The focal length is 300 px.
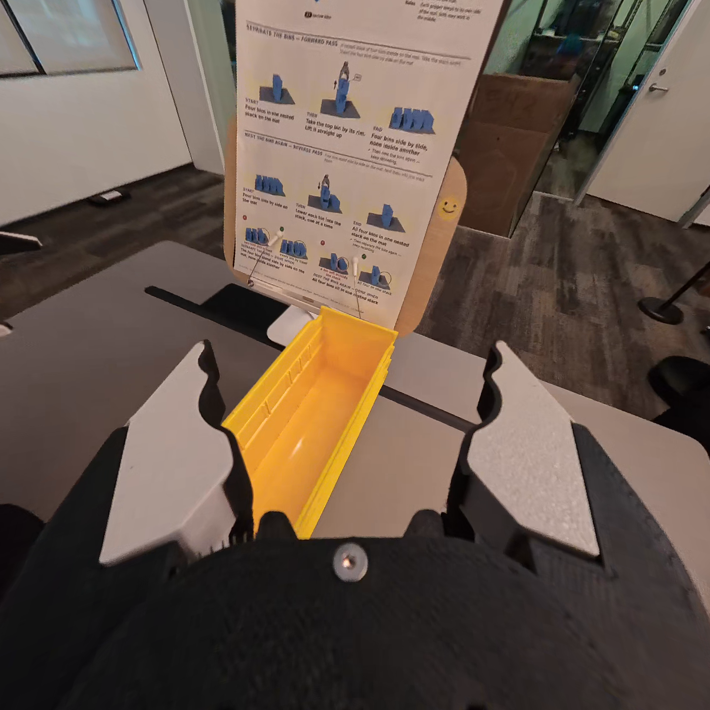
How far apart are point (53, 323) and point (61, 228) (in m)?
2.352

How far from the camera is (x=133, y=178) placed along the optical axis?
8.644 ft

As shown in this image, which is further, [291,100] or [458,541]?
[291,100]

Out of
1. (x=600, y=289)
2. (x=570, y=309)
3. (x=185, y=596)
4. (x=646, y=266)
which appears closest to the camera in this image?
(x=185, y=596)

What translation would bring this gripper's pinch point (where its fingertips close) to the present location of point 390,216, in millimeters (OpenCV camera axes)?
(45, -157, 212)

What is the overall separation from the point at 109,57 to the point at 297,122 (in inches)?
128.72

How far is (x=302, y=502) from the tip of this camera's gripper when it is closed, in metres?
0.253

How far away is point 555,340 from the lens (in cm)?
169.1

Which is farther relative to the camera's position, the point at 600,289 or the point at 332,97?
the point at 600,289

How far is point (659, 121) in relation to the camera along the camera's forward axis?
2.618 m

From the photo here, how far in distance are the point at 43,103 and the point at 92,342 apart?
273.1 cm

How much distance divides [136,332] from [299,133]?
0.463 meters

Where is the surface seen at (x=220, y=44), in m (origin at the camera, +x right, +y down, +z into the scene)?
(-1.142, -2.637, 2.530)

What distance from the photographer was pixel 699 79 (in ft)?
7.809

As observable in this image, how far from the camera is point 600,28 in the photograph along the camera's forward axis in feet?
7.896

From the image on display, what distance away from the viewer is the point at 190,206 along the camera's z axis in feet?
8.263

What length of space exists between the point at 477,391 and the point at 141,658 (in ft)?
1.826

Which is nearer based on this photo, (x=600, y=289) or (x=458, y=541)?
(x=458, y=541)

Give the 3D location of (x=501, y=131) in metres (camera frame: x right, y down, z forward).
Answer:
(1.009, -1.534, 2.044)

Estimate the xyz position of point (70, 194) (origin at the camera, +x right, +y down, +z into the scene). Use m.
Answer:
(-2.179, -1.229, 2.284)

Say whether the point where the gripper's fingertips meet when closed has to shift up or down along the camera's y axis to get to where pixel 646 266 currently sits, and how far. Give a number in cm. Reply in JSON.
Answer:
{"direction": "up", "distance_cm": 68.1}

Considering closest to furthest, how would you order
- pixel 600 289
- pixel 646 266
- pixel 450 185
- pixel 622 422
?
pixel 450 185 < pixel 622 422 < pixel 600 289 < pixel 646 266

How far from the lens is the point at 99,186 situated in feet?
7.981

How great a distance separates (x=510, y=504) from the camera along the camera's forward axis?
2.47 inches

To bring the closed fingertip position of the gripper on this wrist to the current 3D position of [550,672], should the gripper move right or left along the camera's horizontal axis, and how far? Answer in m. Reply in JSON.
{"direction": "right", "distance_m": 0.027}

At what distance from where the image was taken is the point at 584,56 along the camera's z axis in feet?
8.175

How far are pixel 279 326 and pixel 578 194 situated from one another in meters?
3.790
